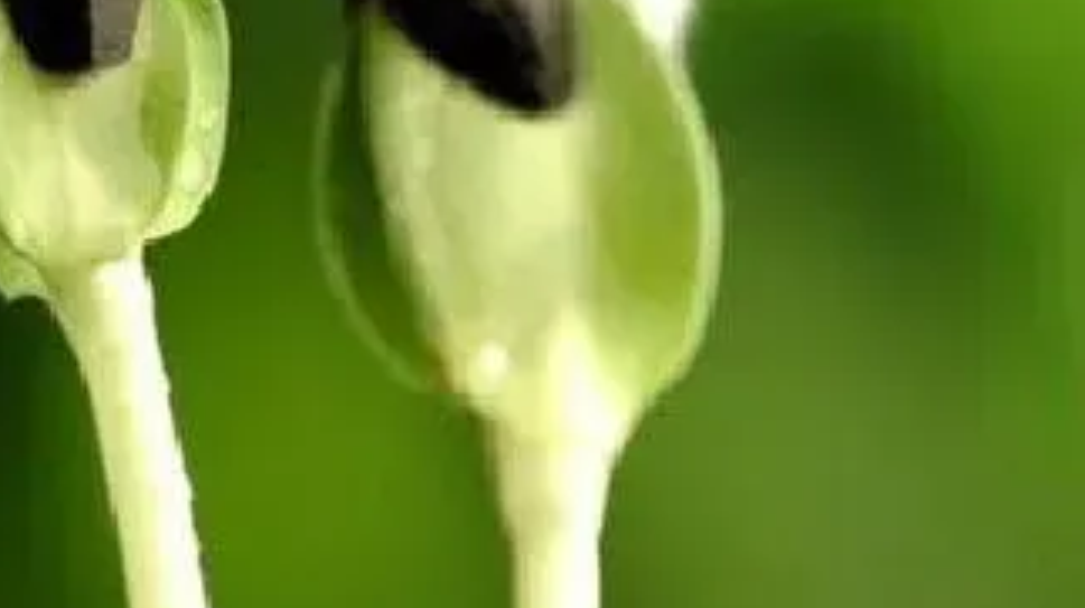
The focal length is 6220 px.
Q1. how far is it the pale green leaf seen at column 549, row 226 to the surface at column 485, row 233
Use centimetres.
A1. Around 0.2 centimetres.

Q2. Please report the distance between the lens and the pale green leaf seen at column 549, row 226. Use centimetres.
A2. The camera is 18.6 centimetres from the pale green leaf seen at column 549, row 226.

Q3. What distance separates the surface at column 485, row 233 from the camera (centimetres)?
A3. The surface at column 485, row 233 sits about 18.6 centimetres away.

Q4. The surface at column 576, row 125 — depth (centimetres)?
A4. Around 18.5 centimetres.

